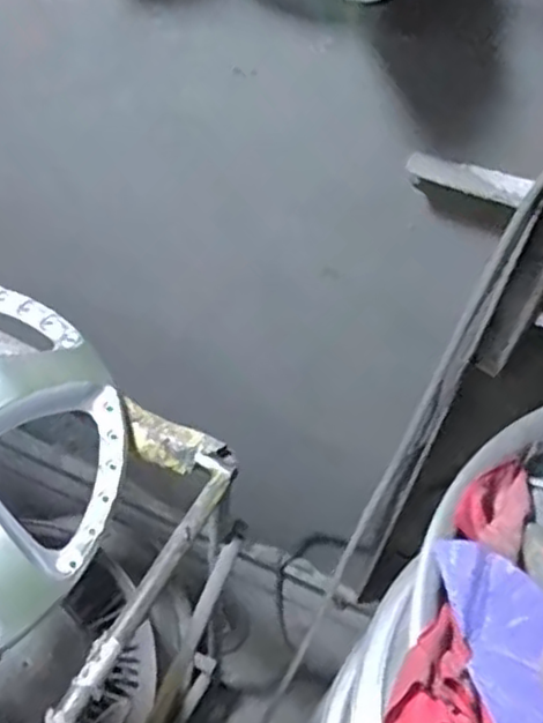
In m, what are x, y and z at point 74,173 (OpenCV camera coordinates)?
(-0.237, -0.226, 0.905)

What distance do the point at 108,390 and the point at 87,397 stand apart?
21mm

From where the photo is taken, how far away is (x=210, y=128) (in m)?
0.794

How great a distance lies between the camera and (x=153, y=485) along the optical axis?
1161mm

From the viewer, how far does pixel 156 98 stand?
781mm

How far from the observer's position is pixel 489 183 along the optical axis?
2.175 ft

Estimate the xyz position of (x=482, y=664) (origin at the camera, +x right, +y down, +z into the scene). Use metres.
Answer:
(0.137, 0.197, 0.513)

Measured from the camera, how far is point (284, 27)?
0.677 metres

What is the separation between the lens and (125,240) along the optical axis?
97.6 cm

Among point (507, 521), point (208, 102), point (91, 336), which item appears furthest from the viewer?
point (91, 336)

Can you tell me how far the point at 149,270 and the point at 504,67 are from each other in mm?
537

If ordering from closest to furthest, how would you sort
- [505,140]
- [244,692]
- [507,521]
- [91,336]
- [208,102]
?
[507,521]
[505,140]
[208,102]
[91,336]
[244,692]

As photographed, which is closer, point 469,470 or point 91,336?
point 469,470

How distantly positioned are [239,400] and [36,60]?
1.683 feet

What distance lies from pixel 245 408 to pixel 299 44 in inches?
21.07

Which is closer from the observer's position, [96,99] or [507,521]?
[507,521]

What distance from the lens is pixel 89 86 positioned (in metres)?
0.799

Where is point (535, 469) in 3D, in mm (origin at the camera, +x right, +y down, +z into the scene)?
(210, 86, 629)

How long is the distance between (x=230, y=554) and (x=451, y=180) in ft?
1.424

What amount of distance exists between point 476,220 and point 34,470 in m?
0.909

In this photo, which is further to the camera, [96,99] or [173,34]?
[96,99]

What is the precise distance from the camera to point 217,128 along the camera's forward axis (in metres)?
0.790

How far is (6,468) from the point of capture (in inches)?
50.93
